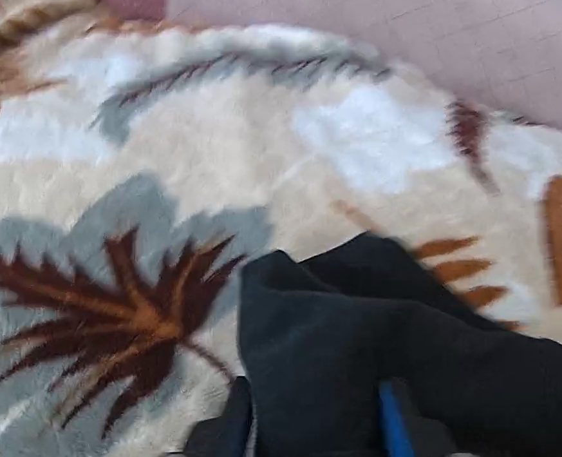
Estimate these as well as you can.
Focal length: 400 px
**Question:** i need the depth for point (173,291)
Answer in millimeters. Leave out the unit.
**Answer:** 155

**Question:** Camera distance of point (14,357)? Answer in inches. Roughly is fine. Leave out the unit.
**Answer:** 5

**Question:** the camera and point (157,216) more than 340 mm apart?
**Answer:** No

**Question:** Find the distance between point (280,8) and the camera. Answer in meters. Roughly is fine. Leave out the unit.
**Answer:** 0.30

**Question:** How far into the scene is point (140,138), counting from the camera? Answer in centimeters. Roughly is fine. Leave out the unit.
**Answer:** 20

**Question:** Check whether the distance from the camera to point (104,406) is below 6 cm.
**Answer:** No

